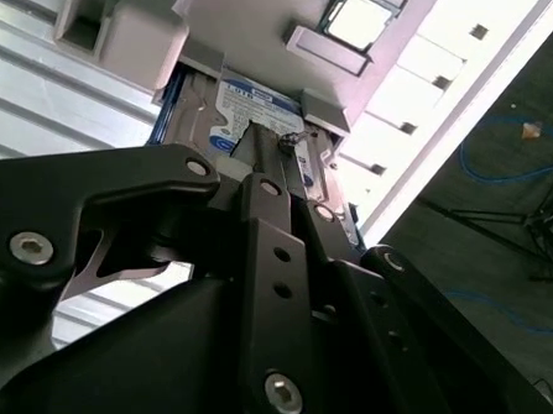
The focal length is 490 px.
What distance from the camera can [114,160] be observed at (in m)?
0.099

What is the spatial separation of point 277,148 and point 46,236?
9.3 centimetres

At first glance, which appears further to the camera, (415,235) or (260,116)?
(415,235)

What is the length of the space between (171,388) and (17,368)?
0.022 m

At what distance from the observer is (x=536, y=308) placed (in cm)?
163.1

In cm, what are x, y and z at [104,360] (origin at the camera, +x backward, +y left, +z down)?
(-6.3, 2.3, 2.0)

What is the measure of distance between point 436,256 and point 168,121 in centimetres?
139.0

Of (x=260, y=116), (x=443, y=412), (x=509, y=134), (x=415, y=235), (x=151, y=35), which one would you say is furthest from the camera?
(x=415, y=235)

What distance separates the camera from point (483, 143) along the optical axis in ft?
4.312

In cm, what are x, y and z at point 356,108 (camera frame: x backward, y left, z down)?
(-35.5, -5.7, -7.1)

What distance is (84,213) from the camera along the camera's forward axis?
8.5cm

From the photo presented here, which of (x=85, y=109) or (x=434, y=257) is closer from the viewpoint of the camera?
(x=85, y=109)

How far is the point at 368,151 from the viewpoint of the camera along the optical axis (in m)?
0.383

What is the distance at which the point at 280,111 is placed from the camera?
12.23 inches

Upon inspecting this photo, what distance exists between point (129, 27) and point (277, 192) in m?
0.104

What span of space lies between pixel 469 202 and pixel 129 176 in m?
1.430

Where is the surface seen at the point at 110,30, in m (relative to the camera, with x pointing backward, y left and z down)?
(-0.183, 0.065, -0.069)

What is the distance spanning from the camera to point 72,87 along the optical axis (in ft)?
1.120

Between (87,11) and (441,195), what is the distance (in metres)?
1.245

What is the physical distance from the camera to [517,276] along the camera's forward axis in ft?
5.098

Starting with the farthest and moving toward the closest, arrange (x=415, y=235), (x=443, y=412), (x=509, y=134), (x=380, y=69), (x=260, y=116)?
(x=415, y=235)
(x=509, y=134)
(x=380, y=69)
(x=260, y=116)
(x=443, y=412)

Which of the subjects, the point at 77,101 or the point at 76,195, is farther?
the point at 77,101

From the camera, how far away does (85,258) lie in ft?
0.307
